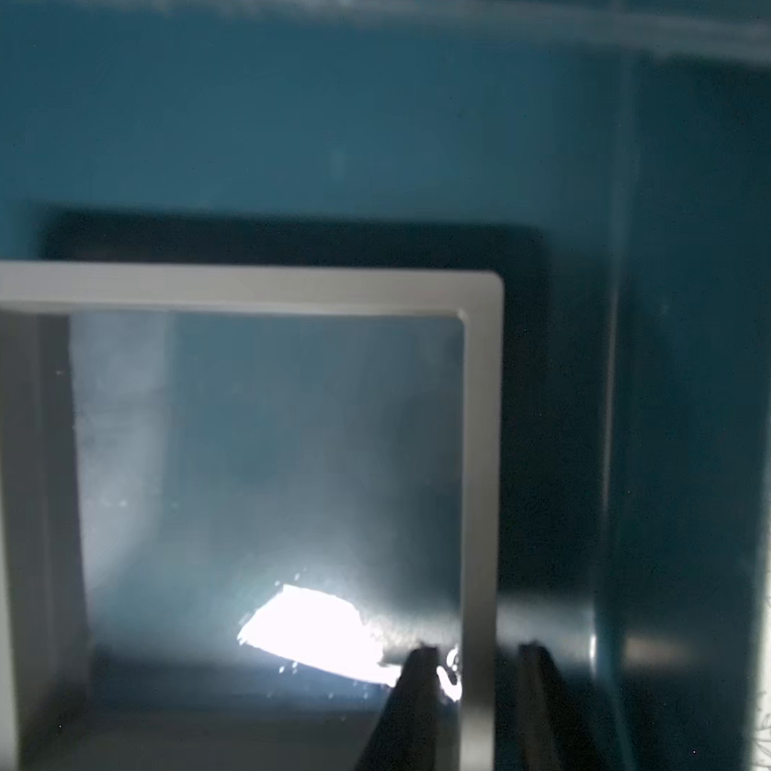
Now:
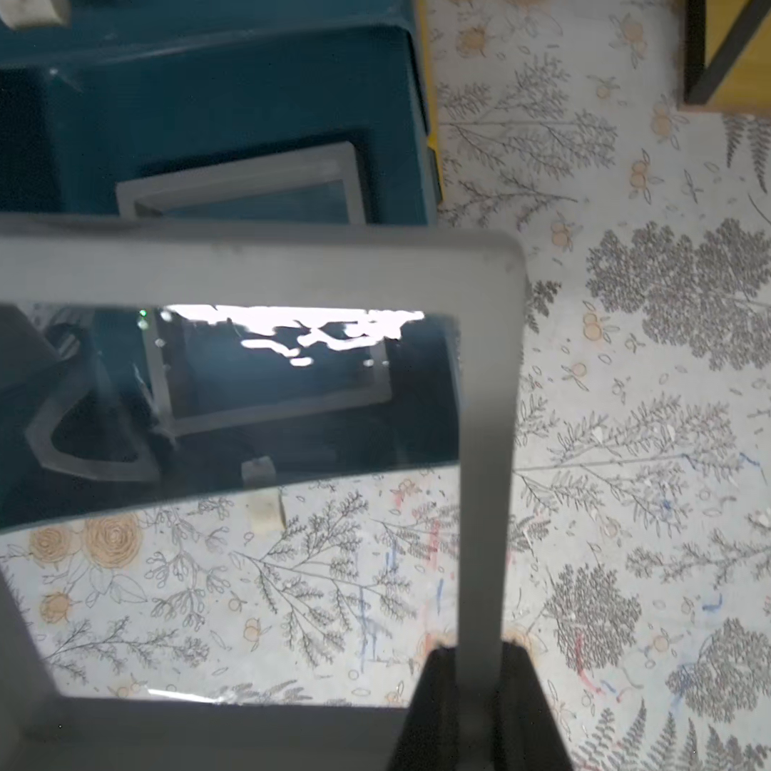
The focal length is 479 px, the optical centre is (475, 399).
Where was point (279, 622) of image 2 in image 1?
out of view
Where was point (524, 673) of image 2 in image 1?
on the gripper
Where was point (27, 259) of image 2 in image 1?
moved
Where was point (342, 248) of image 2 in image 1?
moved
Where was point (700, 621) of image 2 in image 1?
out of view
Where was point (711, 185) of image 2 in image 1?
out of view
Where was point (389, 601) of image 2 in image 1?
out of view
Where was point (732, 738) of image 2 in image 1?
out of view
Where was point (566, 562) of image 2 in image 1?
out of view
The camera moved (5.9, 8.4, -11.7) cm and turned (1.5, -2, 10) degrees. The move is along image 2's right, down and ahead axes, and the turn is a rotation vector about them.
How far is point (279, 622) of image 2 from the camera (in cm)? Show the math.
Match in image 1: out of view, so can't triangulate
Depth ≈ 30.3 cm
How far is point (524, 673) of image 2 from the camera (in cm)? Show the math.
Match in image 1: it moves with the camera, so can't triangulate
Depth ≈ 8.4 cm
